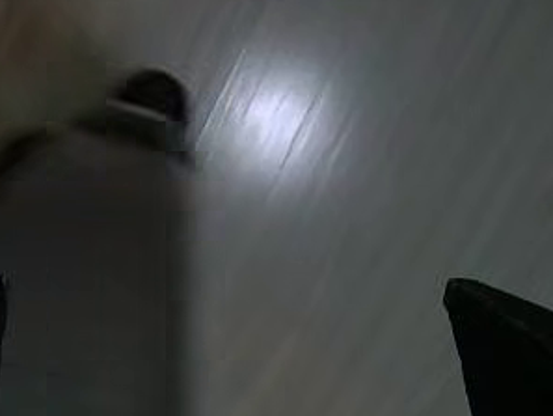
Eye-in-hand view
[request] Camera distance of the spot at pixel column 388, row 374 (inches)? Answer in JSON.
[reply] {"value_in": 25.8}
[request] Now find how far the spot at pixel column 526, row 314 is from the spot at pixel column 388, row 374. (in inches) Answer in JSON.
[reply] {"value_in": 22.6}
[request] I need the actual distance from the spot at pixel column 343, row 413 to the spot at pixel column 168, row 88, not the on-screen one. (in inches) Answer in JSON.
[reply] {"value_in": 12.3}
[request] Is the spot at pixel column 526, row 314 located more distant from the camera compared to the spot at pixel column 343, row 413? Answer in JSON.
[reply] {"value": false}
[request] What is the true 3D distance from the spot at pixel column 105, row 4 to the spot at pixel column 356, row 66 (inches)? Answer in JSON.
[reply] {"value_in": 8.0}
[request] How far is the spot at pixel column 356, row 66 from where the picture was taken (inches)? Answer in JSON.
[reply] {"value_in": 24.0}
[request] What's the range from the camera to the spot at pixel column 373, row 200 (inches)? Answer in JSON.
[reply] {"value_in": 24.8}
